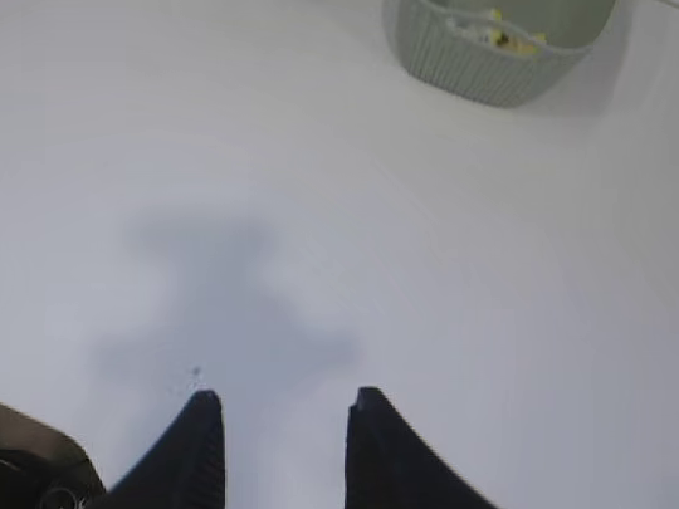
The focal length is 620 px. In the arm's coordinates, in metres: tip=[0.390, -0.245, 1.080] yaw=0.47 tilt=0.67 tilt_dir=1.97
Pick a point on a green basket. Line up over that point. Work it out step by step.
Green basket: pixel (475, 57)
Where the gripper would land: (250, 421)
Offset right in the picture ≈ 0.167 m
Offset up in the picture ≈ 0.262 m
Picture right, in the arm's axes = (cos(yaw), sin(yaw)) = (cos(0.47), sin(0.47)) = (0.892, 0.453)
Picture up, in the arm's axes = (-sin(yaw), cos(yaw)) = (-0.453, 0.892)
Move = offset right · picture right + offset up · picture up = 0.167 · (0.892, 0.453) + 0.262 · (-0.453, 0.892) = (0.030, 0.309) m
New position = tip + move = (0.390, -0.245) + (0.030, 0.309) = (0.420, 0.064) m
Length of the move = √(0.030² + 0.309²) = 0.310 m
Lined up to begin with (within 0.02 m)? 0.310 ≥ 0.02, so no
